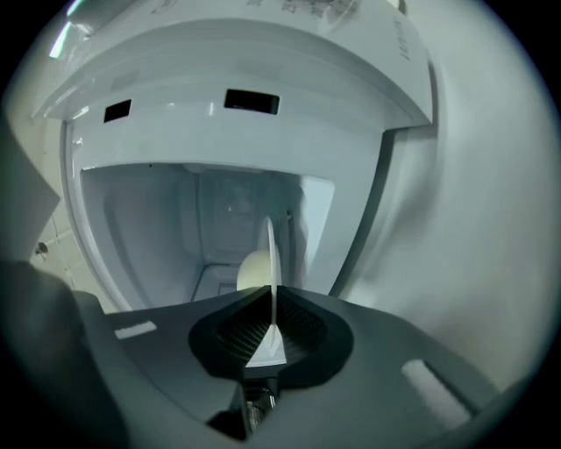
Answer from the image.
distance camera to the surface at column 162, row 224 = 19.2 cm.
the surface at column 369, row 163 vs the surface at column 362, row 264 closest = The surface at column 369, row 163.
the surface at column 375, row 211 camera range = 9.5 cm.
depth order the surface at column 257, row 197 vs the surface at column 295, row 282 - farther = The surface at column 257, row 197.
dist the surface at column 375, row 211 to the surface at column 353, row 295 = 8.0 cm.
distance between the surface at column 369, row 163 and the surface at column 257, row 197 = 28.8 cm.
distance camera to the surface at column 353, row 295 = 10.8 cm.
